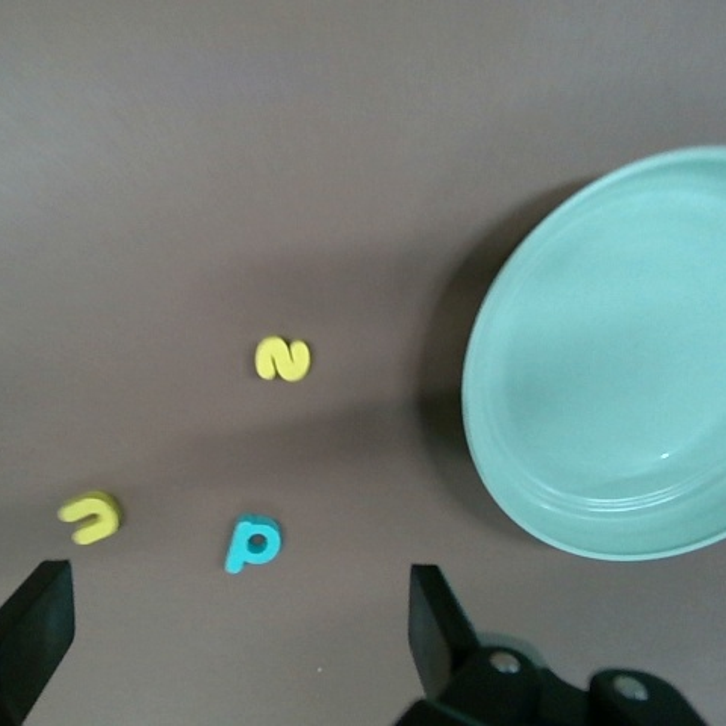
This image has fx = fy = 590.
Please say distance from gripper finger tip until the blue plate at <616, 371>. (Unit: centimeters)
22.6 centimeters, roughly.
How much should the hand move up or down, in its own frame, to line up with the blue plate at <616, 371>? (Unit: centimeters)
Move 4.2 centimeters up.
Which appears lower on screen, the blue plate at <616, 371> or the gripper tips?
The gripper tips are lower in the picture.
